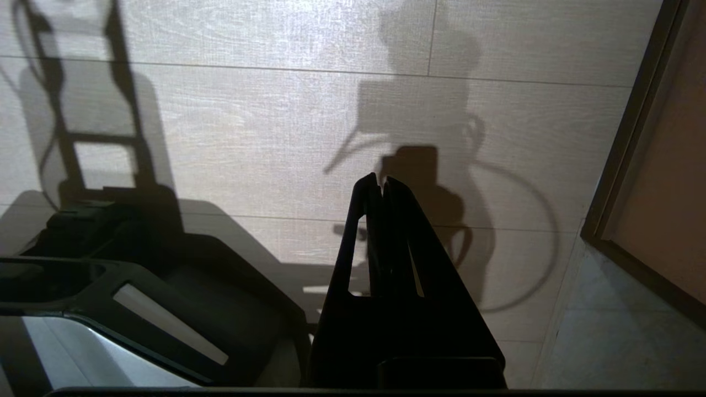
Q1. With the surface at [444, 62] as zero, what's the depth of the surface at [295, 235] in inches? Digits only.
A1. 3.4

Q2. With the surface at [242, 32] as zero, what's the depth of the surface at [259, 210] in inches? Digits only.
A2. 3.2

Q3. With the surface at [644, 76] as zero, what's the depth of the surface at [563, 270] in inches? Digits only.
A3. 4.3

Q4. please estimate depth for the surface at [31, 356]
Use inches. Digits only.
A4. 10.9

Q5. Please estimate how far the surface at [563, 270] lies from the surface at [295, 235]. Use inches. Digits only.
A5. 15.5

